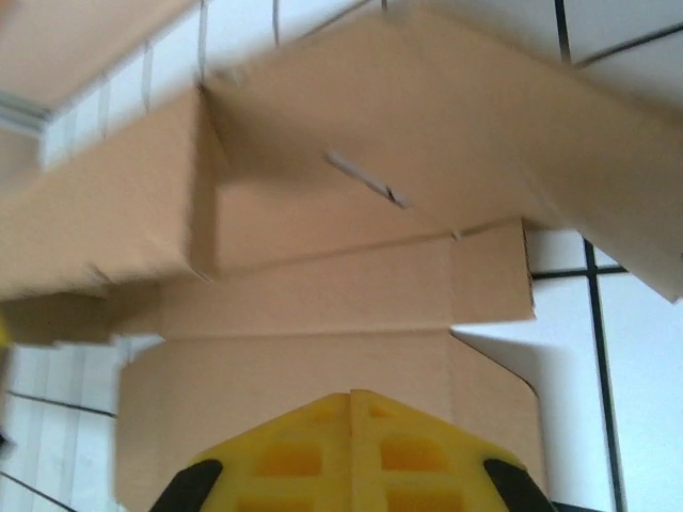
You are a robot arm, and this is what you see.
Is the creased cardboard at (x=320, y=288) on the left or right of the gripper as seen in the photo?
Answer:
left
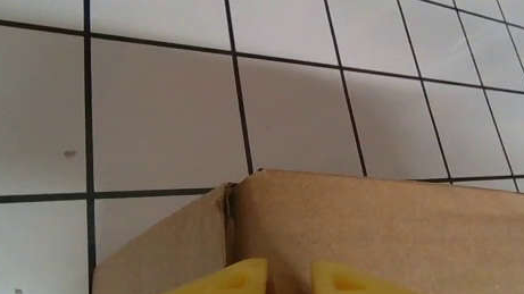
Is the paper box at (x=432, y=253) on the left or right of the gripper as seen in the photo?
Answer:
right
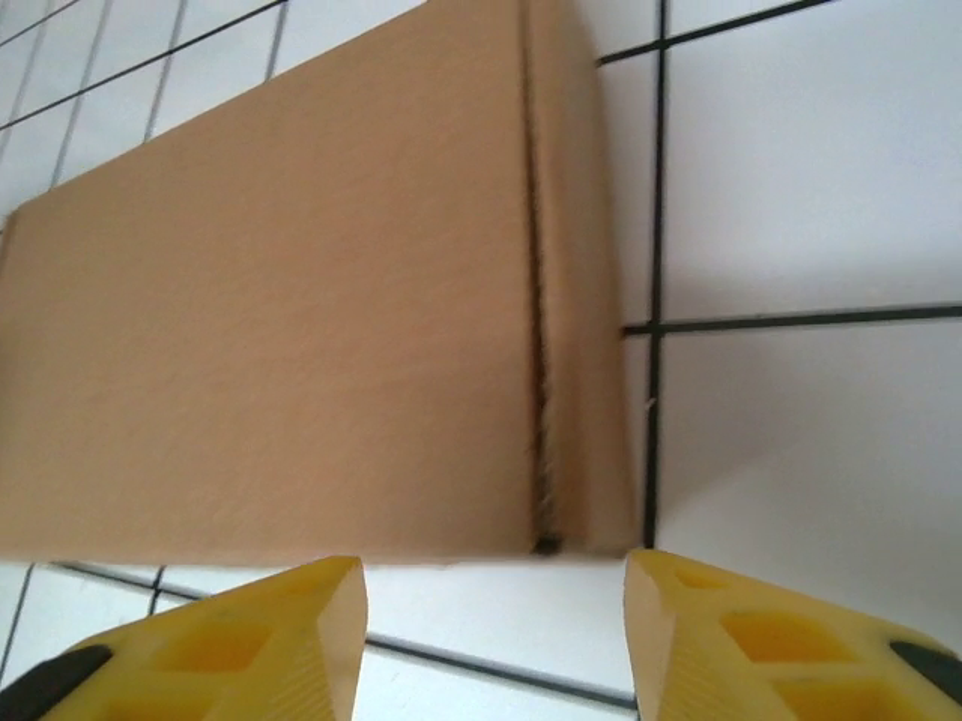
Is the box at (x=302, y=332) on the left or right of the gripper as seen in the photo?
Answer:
left
